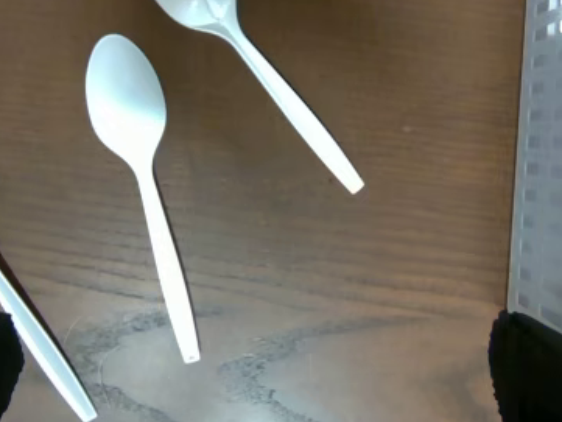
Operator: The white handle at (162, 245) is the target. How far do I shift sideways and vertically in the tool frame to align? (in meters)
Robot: left: 0.042 meters / down: 0.078 meters
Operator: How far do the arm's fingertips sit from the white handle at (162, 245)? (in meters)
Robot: roughly 0.165 meters
